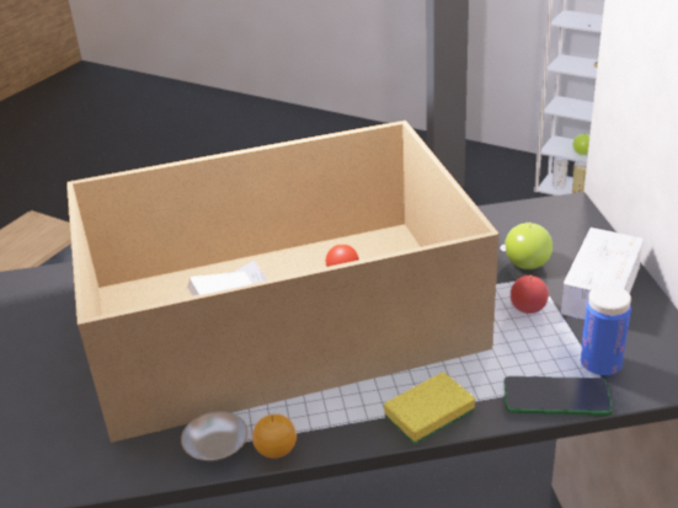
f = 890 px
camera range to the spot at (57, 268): 1.68 meters.
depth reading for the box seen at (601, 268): 1.48 meters.
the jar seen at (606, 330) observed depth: 1.30 meters.
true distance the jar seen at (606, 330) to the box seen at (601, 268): 0.20 meters.
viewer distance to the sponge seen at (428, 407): 1.29 meters.
